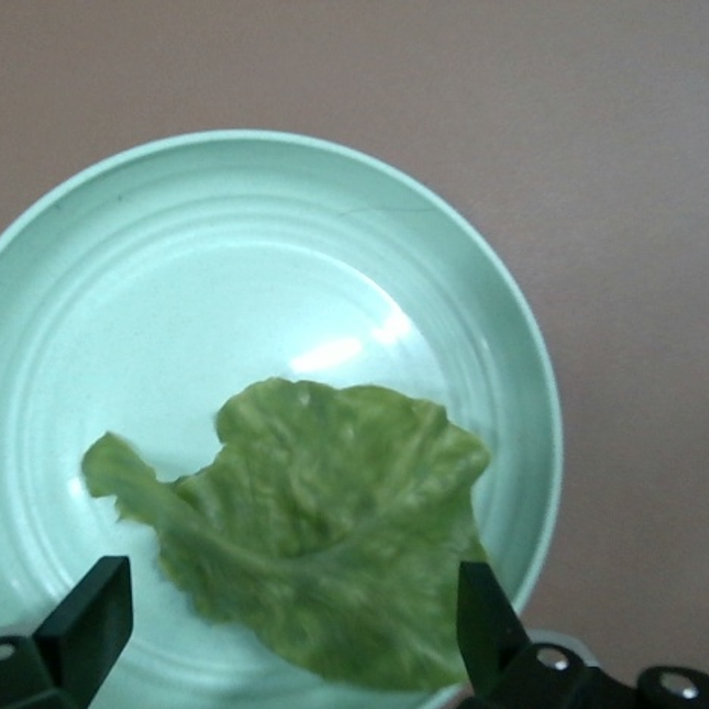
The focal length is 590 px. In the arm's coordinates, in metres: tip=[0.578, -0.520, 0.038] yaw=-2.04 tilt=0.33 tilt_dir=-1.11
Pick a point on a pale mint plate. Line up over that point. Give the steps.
Pale mint plate: pixel (146, 303)
Going straight down, the gripper lands at: (288, 582)
Offset right in the image ≈ -0.047 m
Offset up in the image ≈ 0.092 m
Image right, in the arm's axes = (cos(yaw), sin(yaw)) = (cos(-2.04), sin(-2.04)) = (-0.452, -0.892)
Image up, in the arm's axes = (-sin(yaw), cos(yaw)) = (0.892, -0.452)
Move = offset right × image right + offset up × image up = -0.047 × (-0.452, -0.892) + 0.092 × (0.892, -0.452) = (0.103, 0.000) m
Goal = tip + move = (0.578, -0.520) + (0.103, 0.000) = (0.681, -0.520) m
Distance to move = √(0.103² + 0.000²) = 0.103 m
Lined up already (within 0.02 m)? 0.103 ≥ 0.02, so no
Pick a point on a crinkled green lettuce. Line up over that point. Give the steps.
Crinkled green lettuce: pixel (327, 517)
Going straight down, the gripper lands at: (288, 582)
Offset right in the image ≈ 0.014 m
Offset up in the image ≈ 0.019 m
Image right, in the arm's axes = (cos(yaw), sin(yaw)) = (cos(-2.04), sin(-2.04)) = (-0.452, -0.892)
Image up, in the arm's axes = (-sin(yaw), cos(yaw)) = (0.892, -0.452)
Move = offset right × image right + offset up × image up = 0.014 × (-0.452, -0.892) + 0.019 × (0.892, -0.452) = (0.011, -0.021) m
Goal = tip + move = (0.578, -0.520) + (0.011, -0.021) = (0.589, -0.541) m
Distance to move = √(0.011² + (-0.021)²) = 0.024 m
Lined up already (within 0.02 m)? 0.024 ≥ 0.02, so no
